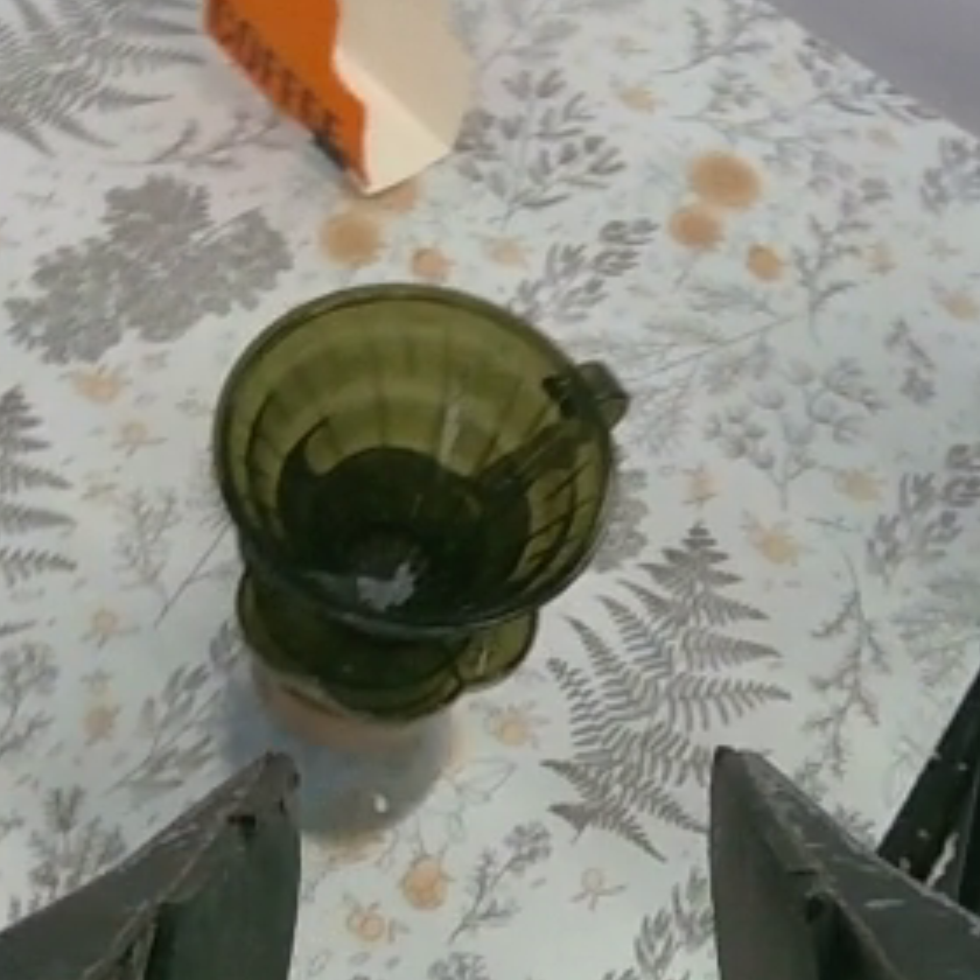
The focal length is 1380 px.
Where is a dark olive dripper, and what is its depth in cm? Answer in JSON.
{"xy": [414, 456], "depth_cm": 40.8}
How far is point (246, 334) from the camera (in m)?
0.610
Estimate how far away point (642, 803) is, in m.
0.551
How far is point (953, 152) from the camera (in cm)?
76.4
